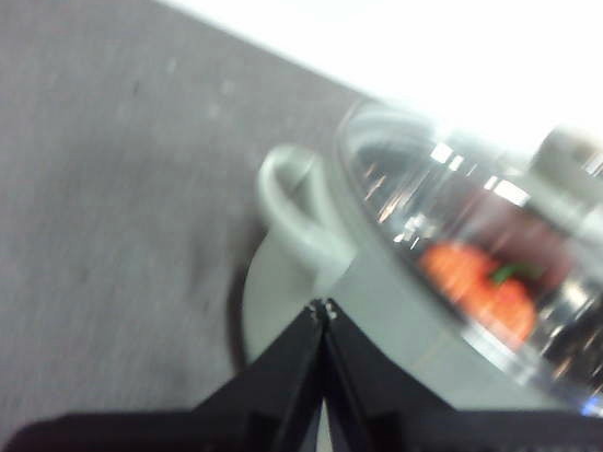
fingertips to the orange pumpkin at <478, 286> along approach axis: 6in.
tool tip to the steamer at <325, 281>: 3in.
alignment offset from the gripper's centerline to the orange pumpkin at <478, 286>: Right 4in, down 3in.
